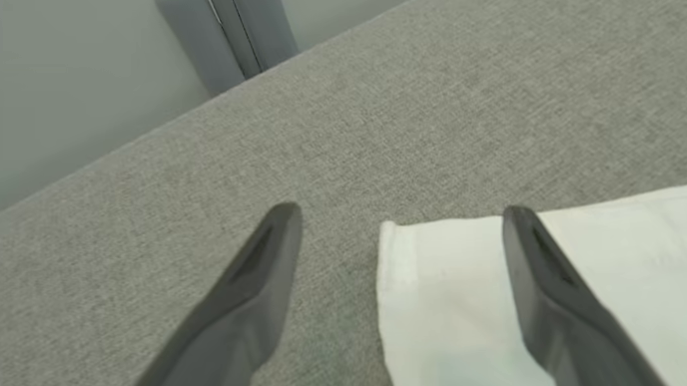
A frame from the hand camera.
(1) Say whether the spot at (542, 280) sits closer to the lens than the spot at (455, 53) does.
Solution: Yes
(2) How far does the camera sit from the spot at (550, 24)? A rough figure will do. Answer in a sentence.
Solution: I'd say 8 inches.
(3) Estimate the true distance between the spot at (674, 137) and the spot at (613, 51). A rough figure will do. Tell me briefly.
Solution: Somewhere around 2 inches.
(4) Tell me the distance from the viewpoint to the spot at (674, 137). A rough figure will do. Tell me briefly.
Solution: Looks like 6 inches.
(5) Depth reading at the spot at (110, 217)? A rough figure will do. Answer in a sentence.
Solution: It's about 8 inches away.
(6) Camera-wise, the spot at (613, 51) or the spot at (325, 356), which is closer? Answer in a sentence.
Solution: That would be the spot at (325, 356).
